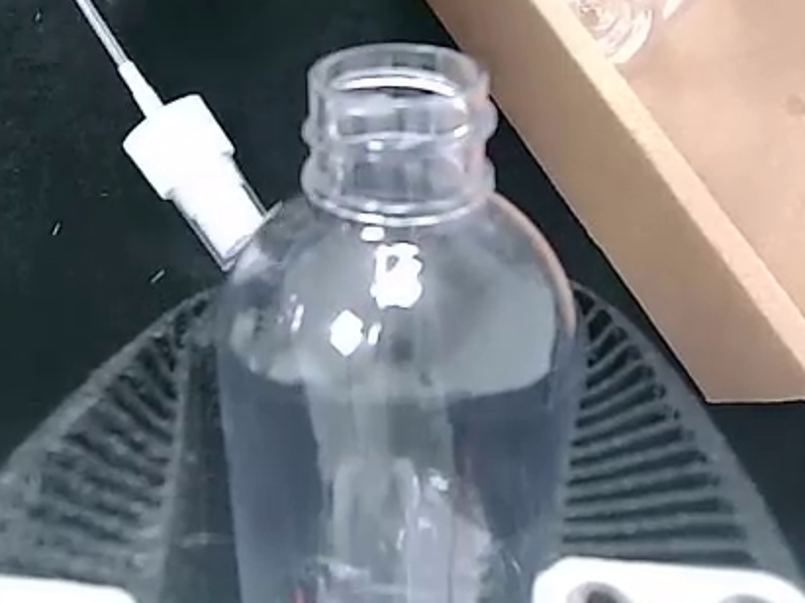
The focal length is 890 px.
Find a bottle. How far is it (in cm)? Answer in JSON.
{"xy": [396, 312], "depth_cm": 12.2}
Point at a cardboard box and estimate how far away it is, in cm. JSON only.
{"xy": [749, 175], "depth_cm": 24.1}
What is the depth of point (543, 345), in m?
0.127
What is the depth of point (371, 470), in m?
0.122
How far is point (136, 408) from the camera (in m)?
0.124
